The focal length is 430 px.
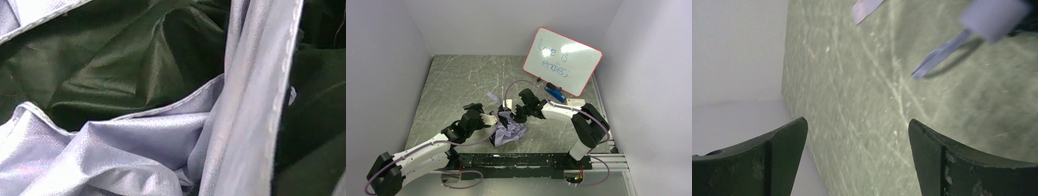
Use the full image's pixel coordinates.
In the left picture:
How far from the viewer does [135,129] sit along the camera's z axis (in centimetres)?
13.5

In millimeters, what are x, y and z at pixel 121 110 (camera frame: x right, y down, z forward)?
(-15, 4, 140)

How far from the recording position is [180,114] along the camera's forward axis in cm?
13.4

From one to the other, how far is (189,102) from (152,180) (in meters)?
0.03

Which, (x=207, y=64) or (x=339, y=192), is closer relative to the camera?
(x=339, y=192)

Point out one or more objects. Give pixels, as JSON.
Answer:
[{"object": "umbrella", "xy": [82, 183]}]

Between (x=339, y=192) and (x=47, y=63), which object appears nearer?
(x=339, y=192)

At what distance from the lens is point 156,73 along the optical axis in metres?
0.14

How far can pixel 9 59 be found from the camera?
0.17 metres

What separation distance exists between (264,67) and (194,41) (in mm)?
55

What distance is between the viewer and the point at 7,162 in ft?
0.49

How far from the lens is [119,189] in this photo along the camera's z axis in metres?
0.14

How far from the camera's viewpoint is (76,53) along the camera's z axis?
16.7 centimetres

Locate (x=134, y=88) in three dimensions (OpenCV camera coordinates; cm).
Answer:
(-1.1, -0.3, 14.2)

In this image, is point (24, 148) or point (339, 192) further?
point (24, 148)

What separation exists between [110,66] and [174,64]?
0.076 ft

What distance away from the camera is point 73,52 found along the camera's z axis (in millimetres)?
167
